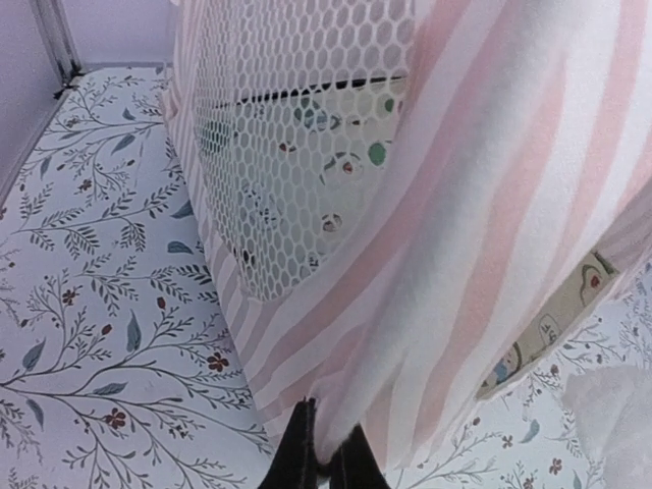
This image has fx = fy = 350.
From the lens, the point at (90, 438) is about 18.4cm away.
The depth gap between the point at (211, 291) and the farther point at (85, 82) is 9.3cm.
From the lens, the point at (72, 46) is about 35.5cm away.
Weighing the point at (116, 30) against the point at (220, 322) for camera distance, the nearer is the point at (220, 322).
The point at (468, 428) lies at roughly 23.2cm from the camera.
